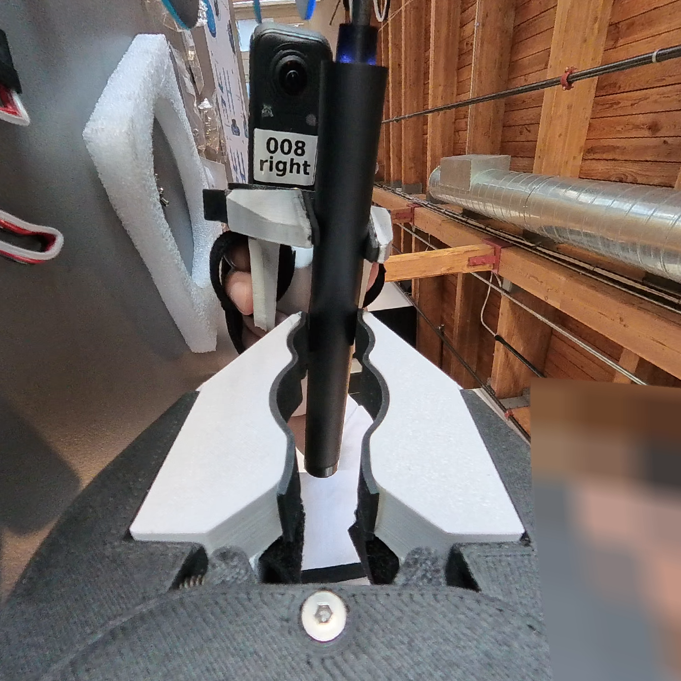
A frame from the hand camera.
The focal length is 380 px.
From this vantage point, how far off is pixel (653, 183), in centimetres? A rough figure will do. About 237 centimetres from the camera.
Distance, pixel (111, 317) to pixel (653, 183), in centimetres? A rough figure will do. Close to 314 centimetres.
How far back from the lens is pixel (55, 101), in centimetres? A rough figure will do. Maybe 11 centimetres.
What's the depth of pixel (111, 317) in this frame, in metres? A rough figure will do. I'd say 0.13 metres.
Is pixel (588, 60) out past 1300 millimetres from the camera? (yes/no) Yes
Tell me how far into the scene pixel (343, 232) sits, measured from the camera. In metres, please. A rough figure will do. Approximately 0.11 metres.
